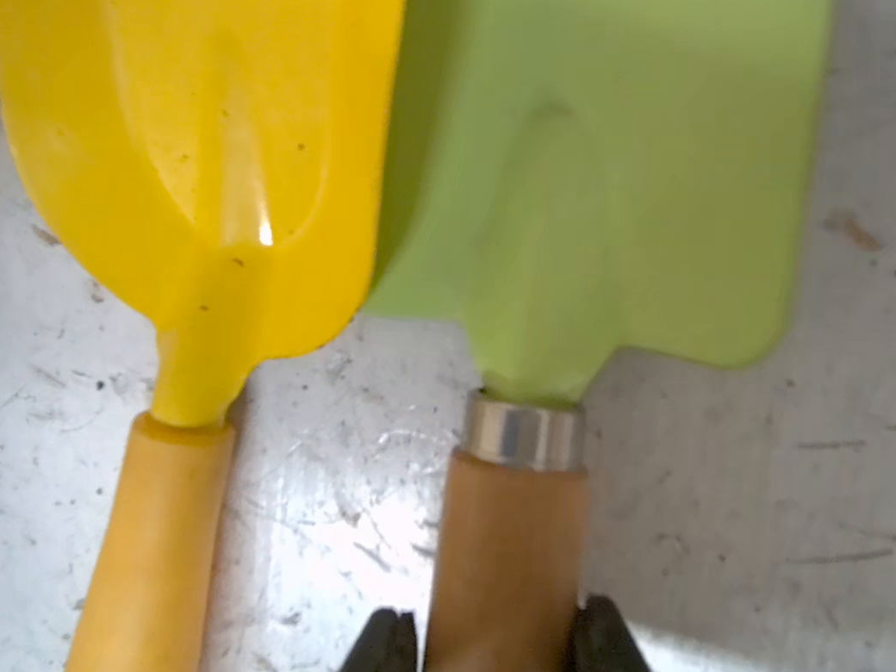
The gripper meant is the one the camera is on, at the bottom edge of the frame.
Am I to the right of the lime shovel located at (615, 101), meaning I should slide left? no
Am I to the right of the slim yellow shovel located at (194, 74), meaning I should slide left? yes
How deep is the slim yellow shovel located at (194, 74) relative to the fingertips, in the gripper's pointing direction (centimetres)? approximately 3.2 centimetres
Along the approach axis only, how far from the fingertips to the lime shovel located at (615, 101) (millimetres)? approximately 23 millimetres
